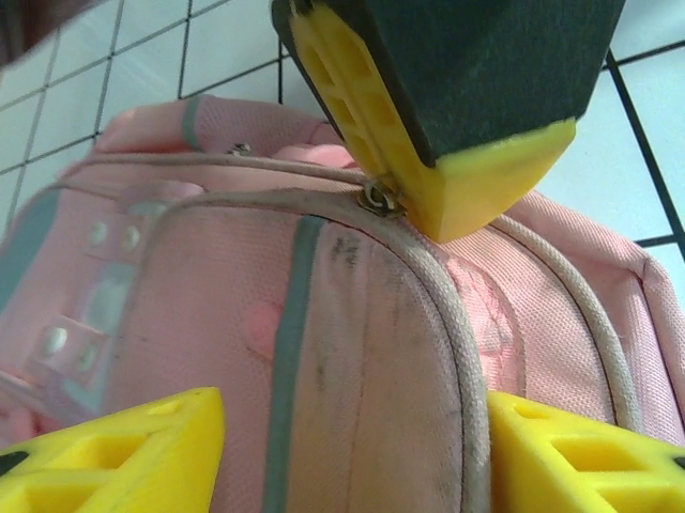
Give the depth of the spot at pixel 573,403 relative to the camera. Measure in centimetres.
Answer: About 10.5 centimetres from the camera.
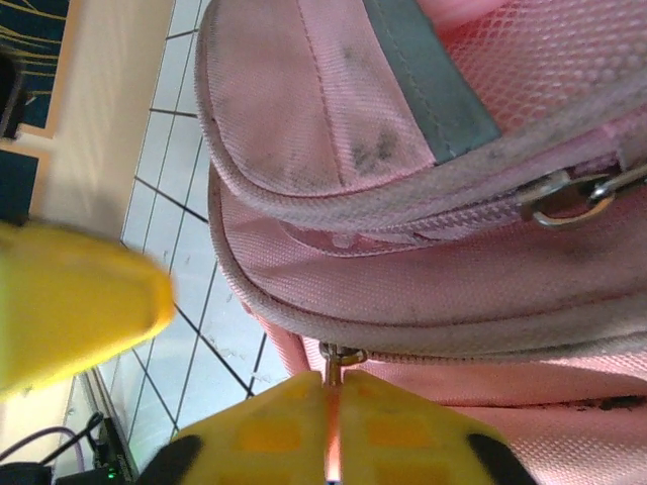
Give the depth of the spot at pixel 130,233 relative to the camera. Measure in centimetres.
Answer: About 56.9 centimetres from the camera.
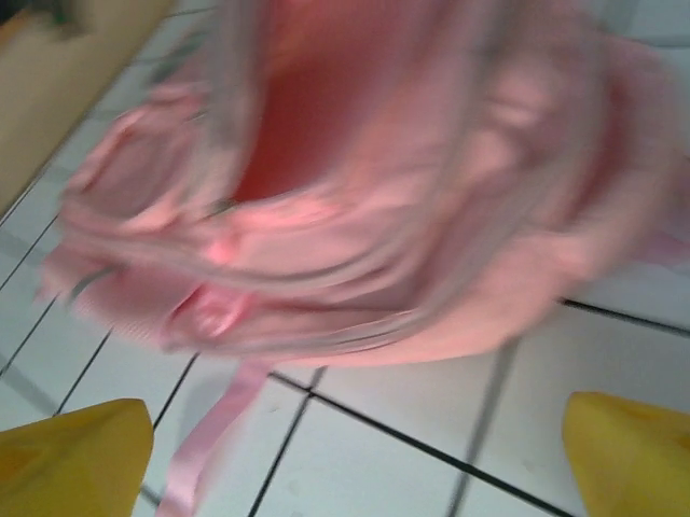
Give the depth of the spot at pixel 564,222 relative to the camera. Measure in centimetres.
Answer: About 18.4 centimetres from the camera.
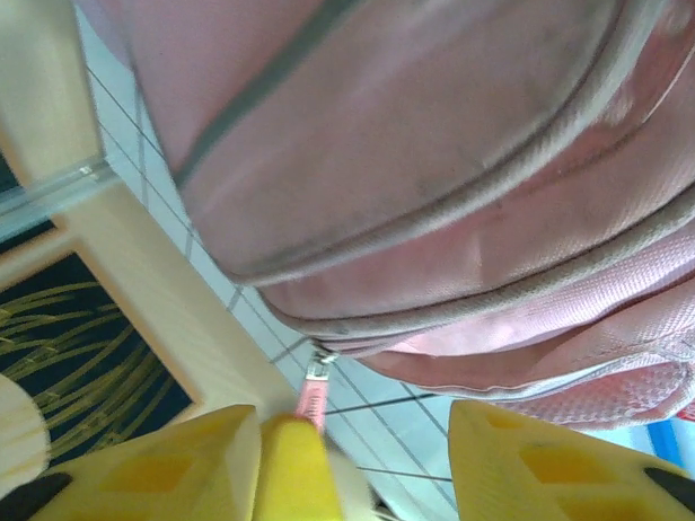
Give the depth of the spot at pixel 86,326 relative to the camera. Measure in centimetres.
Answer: About 66.0 centimetres from the camera.
